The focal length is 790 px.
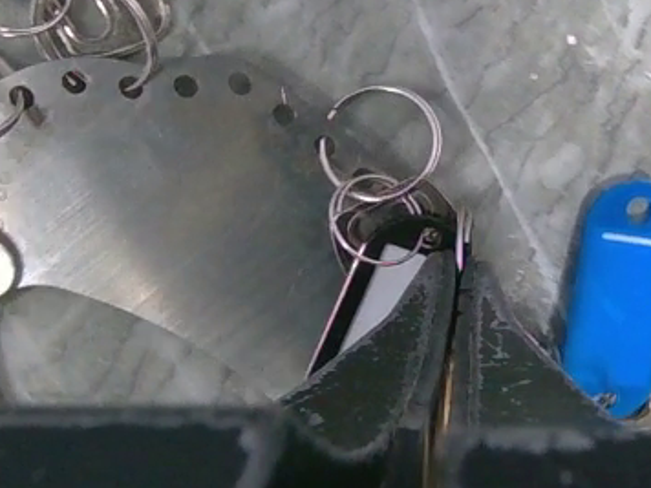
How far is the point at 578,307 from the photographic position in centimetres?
15.7

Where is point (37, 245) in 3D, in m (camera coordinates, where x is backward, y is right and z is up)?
(-0.164, -0.053, 0.000)

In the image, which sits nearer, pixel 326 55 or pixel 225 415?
pixel 225 415

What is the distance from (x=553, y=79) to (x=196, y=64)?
0.222 ft

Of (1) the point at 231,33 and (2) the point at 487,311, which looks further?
(1) the point at 231,33

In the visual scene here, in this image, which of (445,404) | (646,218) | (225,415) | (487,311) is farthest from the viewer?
(646,218)

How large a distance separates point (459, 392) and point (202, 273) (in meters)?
0.088

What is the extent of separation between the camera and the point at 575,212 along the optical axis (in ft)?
0.513

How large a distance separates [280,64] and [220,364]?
62 millimetres

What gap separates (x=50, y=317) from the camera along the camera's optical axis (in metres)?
0.170

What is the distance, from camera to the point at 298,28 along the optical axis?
15.1 centimetres

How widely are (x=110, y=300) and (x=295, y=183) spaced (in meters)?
0.042

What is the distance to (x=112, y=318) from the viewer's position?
0.555 feet

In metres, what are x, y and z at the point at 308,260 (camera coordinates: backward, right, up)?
(-0.161, -0.003, -0.003)

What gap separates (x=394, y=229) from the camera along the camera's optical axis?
15.8 centimetres

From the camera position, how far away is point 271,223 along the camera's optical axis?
0.159 m

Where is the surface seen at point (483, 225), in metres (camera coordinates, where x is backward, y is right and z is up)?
(-0.159, 0.032, 0.004)

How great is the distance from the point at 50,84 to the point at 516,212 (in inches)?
3.57

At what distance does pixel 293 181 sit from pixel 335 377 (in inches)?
2.75

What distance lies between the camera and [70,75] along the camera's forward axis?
156mm

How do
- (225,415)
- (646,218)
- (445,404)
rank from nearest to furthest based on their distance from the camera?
(225,415) → (445,404) → (646,218)

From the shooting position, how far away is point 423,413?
7.9 cm
